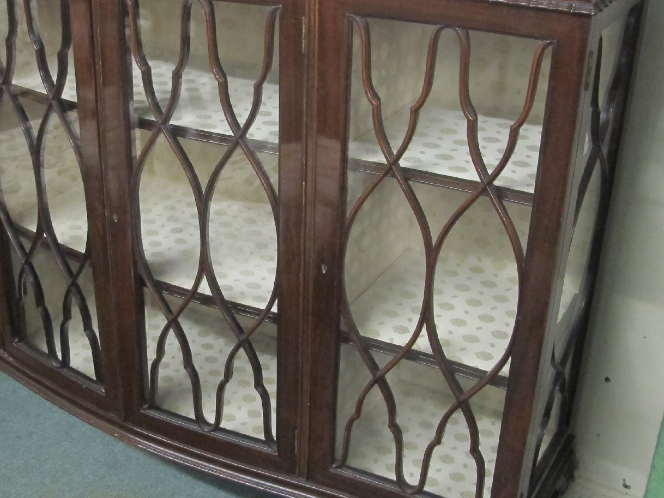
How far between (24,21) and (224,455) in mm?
797

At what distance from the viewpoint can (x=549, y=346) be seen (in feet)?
4.19

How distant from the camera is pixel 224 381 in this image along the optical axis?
1521mm

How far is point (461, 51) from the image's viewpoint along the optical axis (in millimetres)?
1104

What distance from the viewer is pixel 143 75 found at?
4.34 ft

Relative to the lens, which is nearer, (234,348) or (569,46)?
(569,46)

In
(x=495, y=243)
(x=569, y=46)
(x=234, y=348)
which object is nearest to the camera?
(x=569, y=46)

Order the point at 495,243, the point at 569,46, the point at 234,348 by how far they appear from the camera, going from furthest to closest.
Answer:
the point at 234,348 → the point at 495,243 → the point at 569,46

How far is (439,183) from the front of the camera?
120cm

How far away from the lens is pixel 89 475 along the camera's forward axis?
1830 mm

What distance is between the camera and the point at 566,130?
1.10 m

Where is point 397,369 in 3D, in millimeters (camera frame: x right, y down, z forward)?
(98, 180, 1363)

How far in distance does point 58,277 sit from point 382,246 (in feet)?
2.17

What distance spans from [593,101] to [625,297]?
45 cm

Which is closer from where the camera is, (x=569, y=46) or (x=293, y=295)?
(x=569, y=46)

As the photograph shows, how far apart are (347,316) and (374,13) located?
45 cm

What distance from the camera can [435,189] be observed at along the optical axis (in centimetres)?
121

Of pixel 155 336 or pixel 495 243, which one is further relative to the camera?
pixel 155 336

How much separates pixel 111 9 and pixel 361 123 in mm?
405

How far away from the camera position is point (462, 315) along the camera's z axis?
1.32m

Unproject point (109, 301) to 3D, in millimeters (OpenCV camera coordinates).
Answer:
(-387, 91, 1552)

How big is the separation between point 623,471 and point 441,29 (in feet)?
2.99

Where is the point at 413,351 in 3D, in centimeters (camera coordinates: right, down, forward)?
(12, 15, 134)
